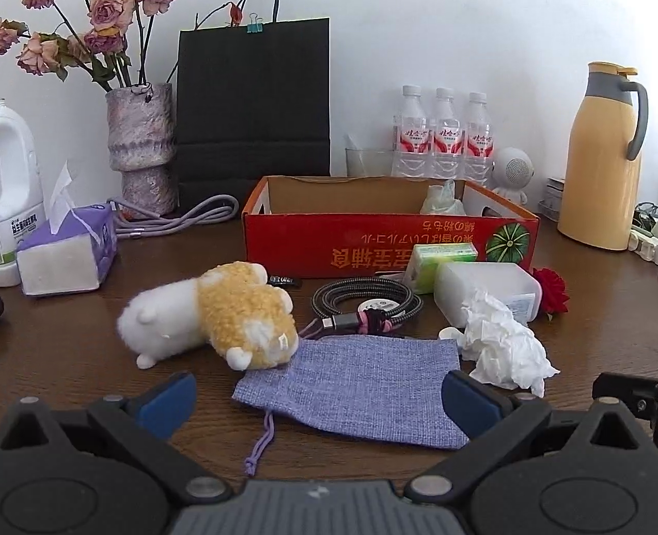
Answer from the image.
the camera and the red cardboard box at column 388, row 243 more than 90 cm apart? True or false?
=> false
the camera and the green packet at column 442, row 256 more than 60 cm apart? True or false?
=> false
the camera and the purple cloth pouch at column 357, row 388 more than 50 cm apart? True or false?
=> false
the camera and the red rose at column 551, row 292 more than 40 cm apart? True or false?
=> false
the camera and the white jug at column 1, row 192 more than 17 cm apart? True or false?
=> true
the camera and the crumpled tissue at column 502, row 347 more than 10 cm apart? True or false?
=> true
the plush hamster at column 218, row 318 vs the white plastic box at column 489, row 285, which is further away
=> the white plastic box
